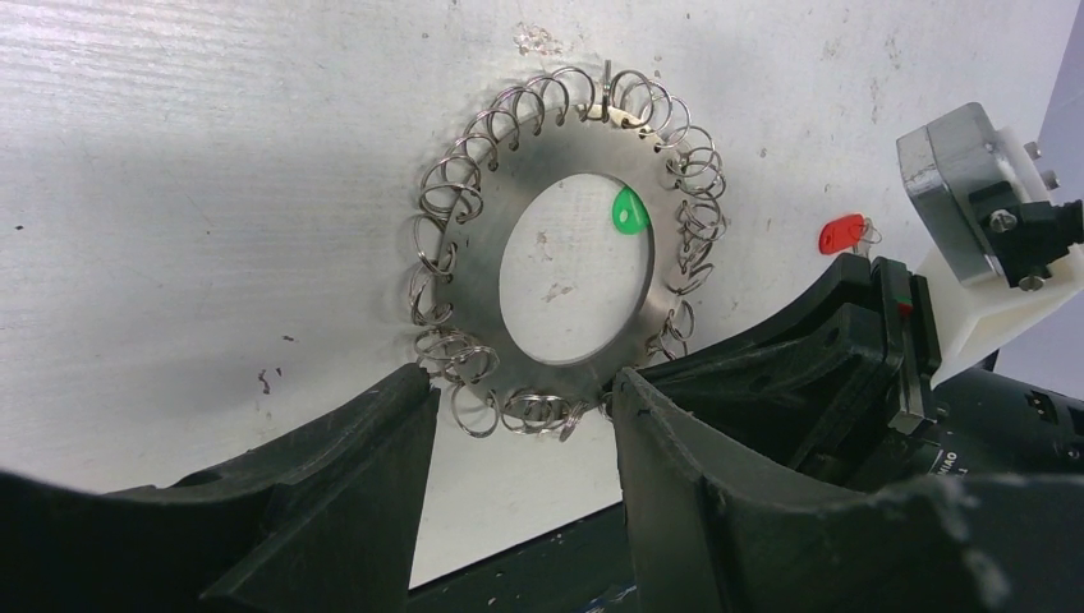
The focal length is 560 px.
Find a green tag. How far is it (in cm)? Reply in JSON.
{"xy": [630, 213], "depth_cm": 25.5}
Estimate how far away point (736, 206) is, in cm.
30.1
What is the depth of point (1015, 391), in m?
0.192
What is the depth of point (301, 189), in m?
0.171
